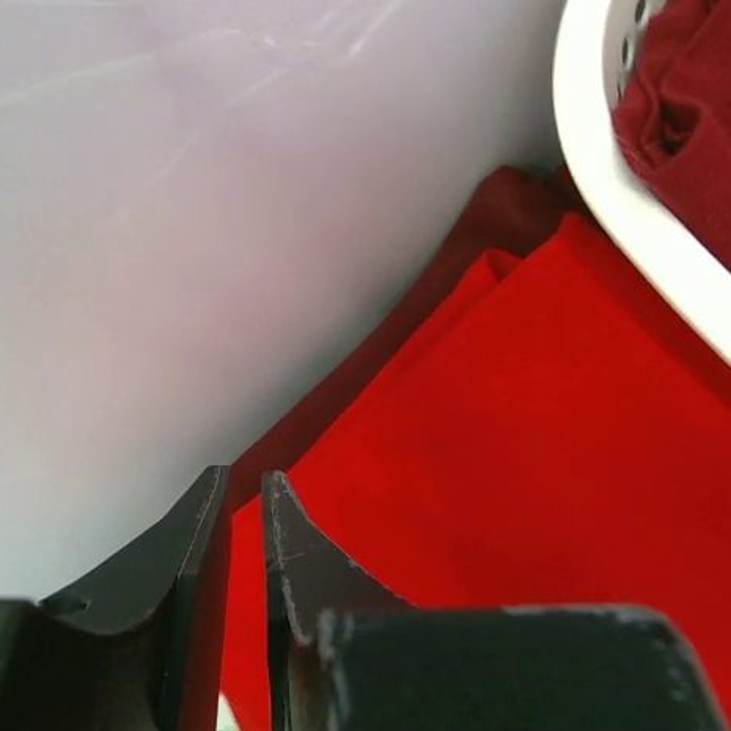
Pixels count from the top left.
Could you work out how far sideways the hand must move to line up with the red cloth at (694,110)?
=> Should be 4.2 inches right.
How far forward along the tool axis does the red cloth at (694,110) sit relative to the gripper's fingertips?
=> 2.4 inches in the pointing direction.
